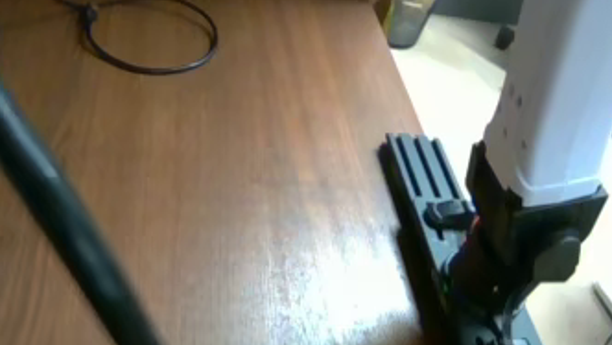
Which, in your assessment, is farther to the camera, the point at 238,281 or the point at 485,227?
the point at 238,281

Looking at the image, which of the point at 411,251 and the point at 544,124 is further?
the point at 411,251

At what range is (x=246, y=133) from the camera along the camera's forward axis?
2.027ft

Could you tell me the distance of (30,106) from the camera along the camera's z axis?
56.8 cm

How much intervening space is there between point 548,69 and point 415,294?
0.821ft

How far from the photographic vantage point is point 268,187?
1.872ft

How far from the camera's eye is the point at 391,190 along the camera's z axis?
0.614 m

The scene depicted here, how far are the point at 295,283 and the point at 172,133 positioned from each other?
202 millimetres

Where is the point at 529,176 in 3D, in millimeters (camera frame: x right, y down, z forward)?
(136, 3, 384)

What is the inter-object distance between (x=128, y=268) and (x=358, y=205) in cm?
23.1

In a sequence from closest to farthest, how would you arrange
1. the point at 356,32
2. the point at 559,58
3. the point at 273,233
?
the point at 559,58 → the point at 273,233 → the point at 356,32

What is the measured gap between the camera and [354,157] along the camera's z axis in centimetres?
63.6

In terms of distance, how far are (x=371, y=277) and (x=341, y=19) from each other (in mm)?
432

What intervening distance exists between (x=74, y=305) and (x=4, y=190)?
133 mm

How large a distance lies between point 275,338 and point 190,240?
11.2cm

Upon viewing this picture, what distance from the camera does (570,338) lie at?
1.675m

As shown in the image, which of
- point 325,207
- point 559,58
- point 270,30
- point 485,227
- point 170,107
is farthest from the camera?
point 270,30

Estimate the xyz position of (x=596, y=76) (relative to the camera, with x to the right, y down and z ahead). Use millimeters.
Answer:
(150, -49, 334)

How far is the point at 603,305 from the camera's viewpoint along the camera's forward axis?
5.878 ft

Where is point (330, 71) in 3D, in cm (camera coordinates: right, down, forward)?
(2.7, -12.1, 74.1)

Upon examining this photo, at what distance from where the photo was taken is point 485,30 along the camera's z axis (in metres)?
2.815

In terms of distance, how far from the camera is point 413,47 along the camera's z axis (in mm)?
2532

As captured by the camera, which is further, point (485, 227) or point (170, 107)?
point (170, 107)
